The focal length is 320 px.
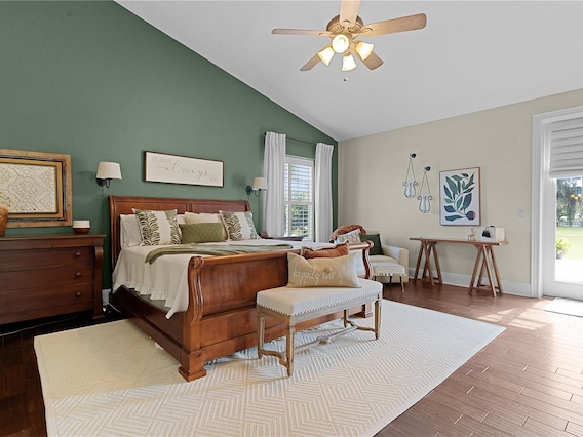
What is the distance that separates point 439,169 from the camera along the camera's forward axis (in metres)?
5.67

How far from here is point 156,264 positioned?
2869 mm

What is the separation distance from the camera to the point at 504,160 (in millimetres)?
4982

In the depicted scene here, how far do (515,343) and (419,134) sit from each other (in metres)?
3.85

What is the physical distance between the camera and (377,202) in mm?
6551

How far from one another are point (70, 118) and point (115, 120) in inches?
19.9

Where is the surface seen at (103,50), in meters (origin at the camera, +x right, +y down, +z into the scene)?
(-2.40, -2.14, 4.03)

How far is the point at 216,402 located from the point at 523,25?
466 centimetres

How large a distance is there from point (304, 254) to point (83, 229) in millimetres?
2661

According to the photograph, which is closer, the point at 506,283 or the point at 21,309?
the point at 21,309

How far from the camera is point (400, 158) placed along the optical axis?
20.2ft

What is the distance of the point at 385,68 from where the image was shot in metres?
4.59

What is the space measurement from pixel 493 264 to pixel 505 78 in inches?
103

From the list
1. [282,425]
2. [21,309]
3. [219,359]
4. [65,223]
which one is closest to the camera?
[282,425]

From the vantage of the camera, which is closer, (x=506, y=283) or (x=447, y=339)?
(x=447, y=339)

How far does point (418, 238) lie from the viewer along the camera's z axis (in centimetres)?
562

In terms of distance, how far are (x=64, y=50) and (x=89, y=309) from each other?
121 inches

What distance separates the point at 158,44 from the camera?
4502 millimetres

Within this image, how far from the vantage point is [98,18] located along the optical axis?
399cm

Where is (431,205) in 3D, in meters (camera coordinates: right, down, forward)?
(2.43, -0.22, 5.75)

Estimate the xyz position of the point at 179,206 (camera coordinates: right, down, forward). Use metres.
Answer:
(-1.64, -0.17, 4.65)

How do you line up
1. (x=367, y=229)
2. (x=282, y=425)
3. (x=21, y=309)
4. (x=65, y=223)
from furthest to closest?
(x=367, y=229) > (x=65, y=223) > (x=21, y=309) > (x=282, y=425)

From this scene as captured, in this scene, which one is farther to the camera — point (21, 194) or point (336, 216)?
point (336, 216)
